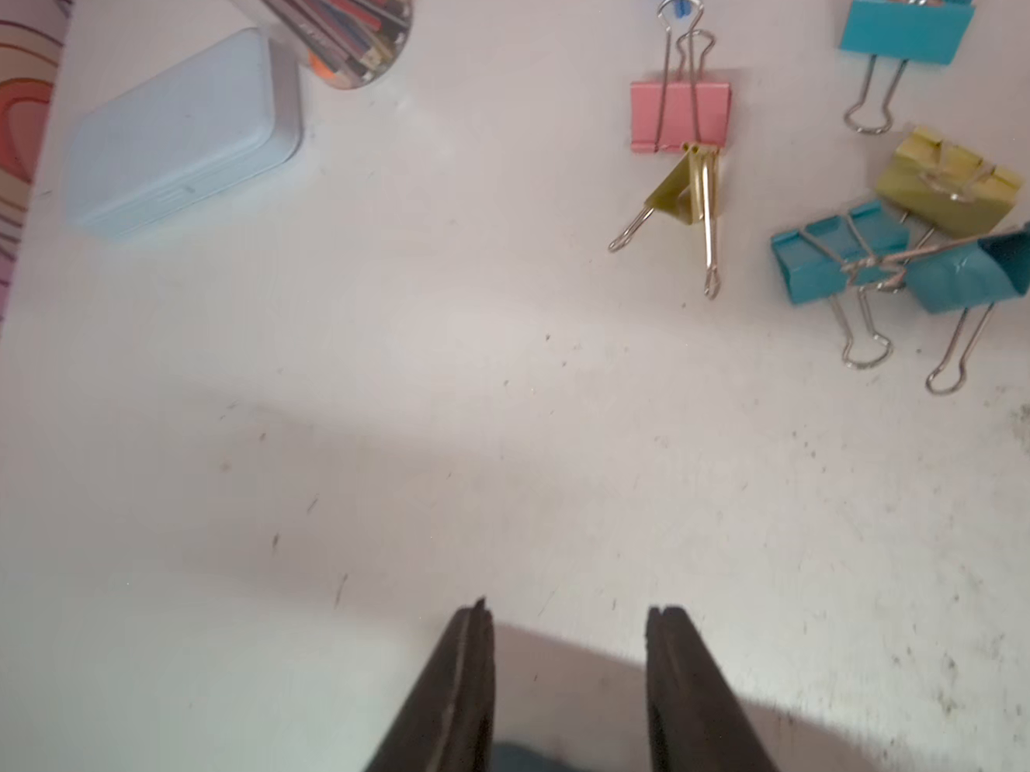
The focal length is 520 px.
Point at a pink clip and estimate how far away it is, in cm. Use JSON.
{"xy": [643, 105], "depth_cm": 27.9}
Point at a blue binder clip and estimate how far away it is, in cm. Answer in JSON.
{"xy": [907, 21], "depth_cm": 24.1}
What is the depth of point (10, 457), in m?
0.40
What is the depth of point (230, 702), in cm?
31.2
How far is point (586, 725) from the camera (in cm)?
25.3
